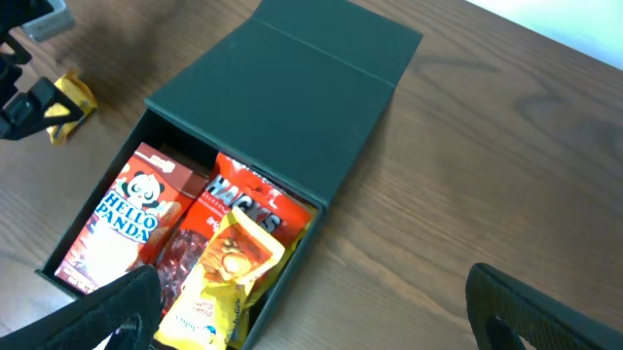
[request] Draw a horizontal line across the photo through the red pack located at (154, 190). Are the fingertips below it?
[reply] Yes.
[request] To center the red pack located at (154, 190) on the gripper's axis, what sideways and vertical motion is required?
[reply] 141 mm left, 61 mm down.
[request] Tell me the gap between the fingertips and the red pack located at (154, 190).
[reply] Approximately 237 mm.
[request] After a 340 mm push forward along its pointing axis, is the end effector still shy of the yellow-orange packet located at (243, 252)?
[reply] no
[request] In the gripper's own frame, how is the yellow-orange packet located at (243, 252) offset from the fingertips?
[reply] 55 mm left, 98 mm down, 140 mm forward.
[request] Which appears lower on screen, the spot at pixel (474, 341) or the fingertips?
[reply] The spot at pixel (474, 341).
